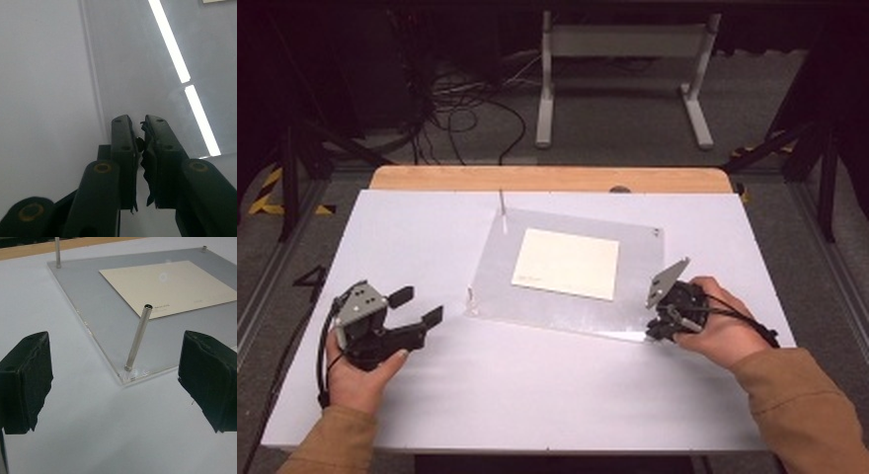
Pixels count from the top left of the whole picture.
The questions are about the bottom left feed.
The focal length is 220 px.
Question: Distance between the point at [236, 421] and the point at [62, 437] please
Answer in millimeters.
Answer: 113 mm or so.

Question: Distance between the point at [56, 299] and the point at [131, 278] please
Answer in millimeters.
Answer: 129 mm or so.

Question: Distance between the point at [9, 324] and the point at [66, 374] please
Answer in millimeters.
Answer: 95 mm or so.

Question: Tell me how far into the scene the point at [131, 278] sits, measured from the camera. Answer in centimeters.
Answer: Estimated at 33.9 cm.

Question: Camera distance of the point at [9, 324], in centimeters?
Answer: 22.4 cm from the camera.

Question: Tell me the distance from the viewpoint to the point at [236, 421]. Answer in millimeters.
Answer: Roughly 80 mm from the viewpoint.

